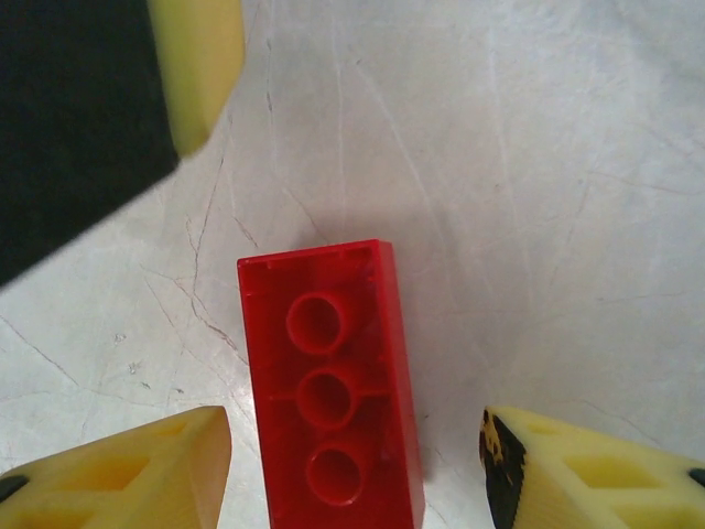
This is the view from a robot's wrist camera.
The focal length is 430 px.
the tabletop at [529, 165] / the red lego at [331, 386] distance: 67 mm
the spot at [543, 500] / the spot at [280, 396] distance: 55 mm
the spot at [132, 450] / the spot at [290, 151] distance: 78 mm
the spot at [294, 109] / the spot at [300, 30] distance: 21 mm
